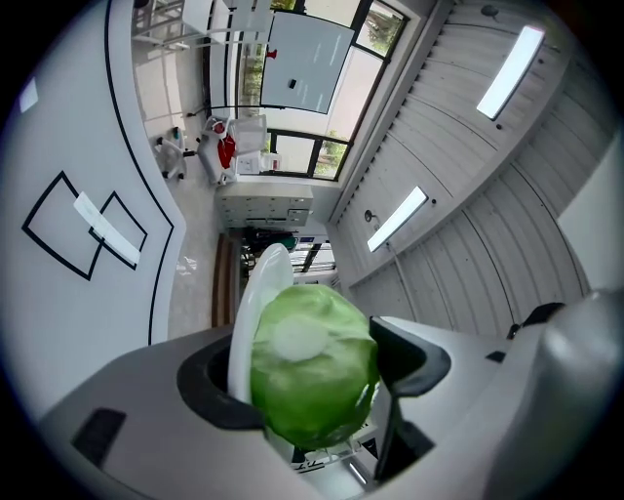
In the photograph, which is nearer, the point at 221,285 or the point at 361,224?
the point at 221,285

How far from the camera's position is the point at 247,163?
1.886 meters

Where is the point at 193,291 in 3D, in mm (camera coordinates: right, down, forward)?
(-1488, 519, 1480)

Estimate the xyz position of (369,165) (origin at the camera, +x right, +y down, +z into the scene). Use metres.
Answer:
(1.096, -1.678, 2.600)

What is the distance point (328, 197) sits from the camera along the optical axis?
11.221 ft

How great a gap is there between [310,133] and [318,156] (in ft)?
1.721

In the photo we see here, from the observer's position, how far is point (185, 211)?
134.3 centimetres

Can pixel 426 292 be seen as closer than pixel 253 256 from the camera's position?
Yes

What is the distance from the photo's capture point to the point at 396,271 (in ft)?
7.102

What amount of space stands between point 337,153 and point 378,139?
87.9cm

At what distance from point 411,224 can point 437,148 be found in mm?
1058

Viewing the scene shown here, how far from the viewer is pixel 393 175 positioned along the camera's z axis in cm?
206.1

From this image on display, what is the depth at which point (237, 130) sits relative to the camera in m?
1.063

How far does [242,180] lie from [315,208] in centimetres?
183.3

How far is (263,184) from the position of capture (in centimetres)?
261.8

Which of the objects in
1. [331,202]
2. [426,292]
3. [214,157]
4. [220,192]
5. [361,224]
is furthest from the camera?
[331,202]

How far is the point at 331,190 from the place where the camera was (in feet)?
10.616
